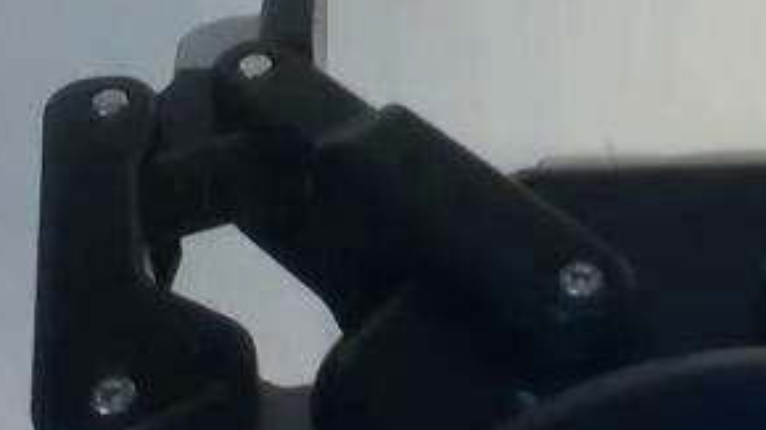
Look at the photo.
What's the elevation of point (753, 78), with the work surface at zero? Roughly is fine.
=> 0cm
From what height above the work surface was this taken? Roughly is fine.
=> 38cm
